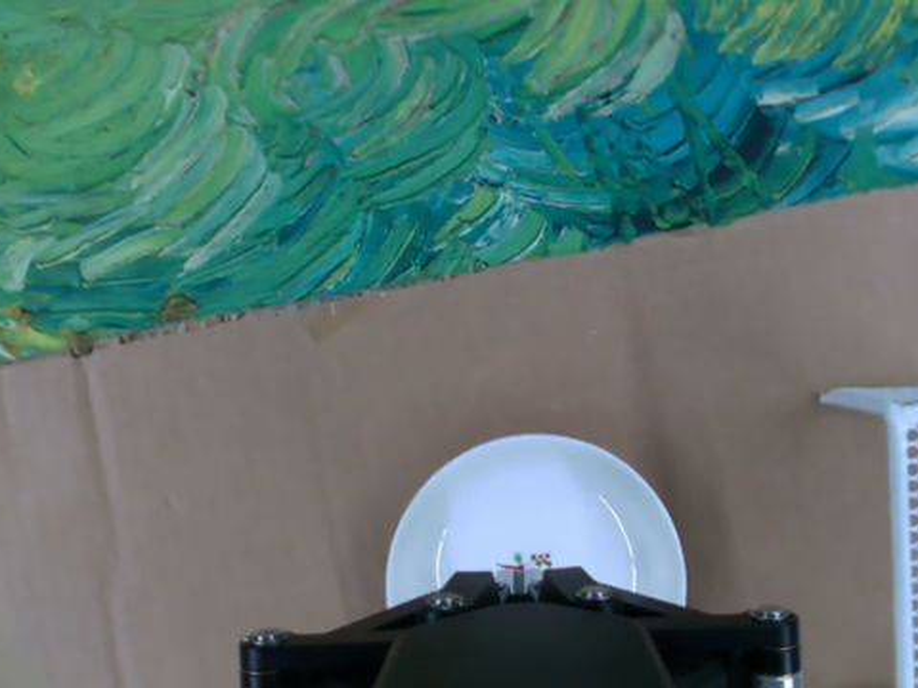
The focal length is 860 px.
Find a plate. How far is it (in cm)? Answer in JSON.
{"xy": [534, 505], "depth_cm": 30.5}
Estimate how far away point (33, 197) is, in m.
0.321
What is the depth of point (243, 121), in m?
0.321
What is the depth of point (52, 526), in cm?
31.7
